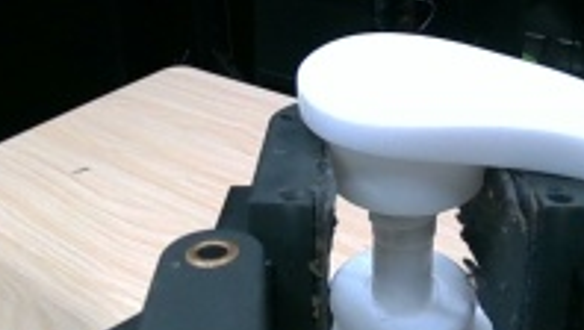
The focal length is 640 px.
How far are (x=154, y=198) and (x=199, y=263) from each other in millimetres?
488

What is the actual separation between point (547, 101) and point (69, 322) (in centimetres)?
40.7

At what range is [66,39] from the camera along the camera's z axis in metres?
1.554

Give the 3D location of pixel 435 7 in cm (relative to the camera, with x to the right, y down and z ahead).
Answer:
(48.2, -53.1, 209.6)

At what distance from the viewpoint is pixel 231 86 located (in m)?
0.732

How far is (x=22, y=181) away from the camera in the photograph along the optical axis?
1.906 feet

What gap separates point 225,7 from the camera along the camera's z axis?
1682mm

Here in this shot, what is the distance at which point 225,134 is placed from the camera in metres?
0.636

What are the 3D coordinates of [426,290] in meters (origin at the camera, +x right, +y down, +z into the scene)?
(0.021, 0.019, 0.099)

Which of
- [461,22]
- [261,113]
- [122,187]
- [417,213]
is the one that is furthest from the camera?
[461,22]

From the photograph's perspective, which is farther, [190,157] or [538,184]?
[190,157]

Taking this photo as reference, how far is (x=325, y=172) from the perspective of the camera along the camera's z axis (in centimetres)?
8.8

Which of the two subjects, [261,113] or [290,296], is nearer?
[290,296]

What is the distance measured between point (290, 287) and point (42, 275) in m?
0.435

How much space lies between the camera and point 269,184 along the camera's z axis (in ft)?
0.265

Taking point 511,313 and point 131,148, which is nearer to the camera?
point 511,313

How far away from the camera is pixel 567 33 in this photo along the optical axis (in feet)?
6.424

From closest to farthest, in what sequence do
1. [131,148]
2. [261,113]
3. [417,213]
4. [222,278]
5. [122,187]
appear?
[222,278] → [417,213] → [122,187] → [131,148] → [261,113]

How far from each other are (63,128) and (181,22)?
106.1cm

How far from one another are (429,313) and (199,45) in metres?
1.631

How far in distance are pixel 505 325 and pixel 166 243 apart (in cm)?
42.9

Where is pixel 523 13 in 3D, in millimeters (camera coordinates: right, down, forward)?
(621, -407, 1651)

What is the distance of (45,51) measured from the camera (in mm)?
1515
